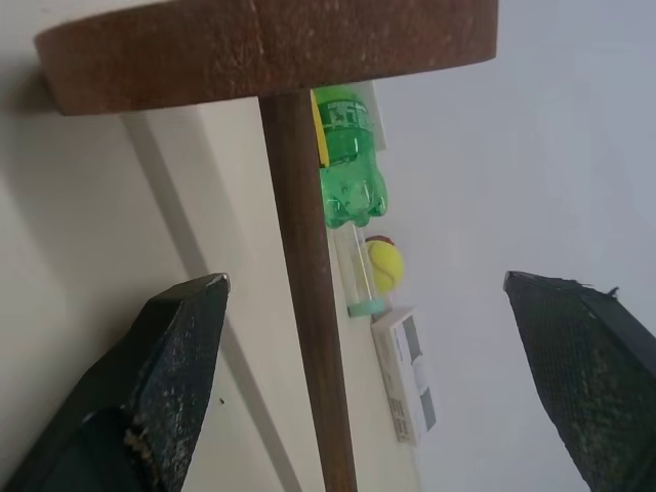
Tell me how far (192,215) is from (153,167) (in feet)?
0.056

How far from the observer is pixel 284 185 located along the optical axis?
86 millimetres

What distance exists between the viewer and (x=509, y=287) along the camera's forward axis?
0.102 meters

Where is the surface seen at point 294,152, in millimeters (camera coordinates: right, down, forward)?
(-7, -20, 83)

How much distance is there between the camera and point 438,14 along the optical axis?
0.185ft

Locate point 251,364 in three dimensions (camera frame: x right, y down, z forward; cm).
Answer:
(-2.5, 3.9, 13.6)

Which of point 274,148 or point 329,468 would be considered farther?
point 329,468

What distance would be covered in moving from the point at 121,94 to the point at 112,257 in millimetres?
37

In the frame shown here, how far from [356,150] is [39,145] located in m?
0.276

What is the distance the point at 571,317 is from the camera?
7.5 cm

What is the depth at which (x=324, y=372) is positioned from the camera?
108 mm

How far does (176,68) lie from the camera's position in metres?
0.060

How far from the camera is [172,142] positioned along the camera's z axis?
111 mm

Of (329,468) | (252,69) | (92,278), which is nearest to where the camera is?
(252,69)

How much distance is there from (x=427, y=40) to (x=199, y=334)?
66 millimetres

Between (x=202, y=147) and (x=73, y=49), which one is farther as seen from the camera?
(x=202, y=147)

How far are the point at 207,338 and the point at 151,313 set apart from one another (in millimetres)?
16

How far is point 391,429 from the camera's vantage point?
1.651 feet

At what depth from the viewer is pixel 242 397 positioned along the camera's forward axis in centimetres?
13.0

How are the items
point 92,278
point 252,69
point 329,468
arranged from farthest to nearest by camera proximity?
point 329,468 → point 92,278 → point 252,69

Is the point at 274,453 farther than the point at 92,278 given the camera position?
Yes

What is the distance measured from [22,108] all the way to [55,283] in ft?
0.108

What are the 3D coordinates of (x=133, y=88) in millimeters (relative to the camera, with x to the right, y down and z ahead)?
(-31, -25, 63)
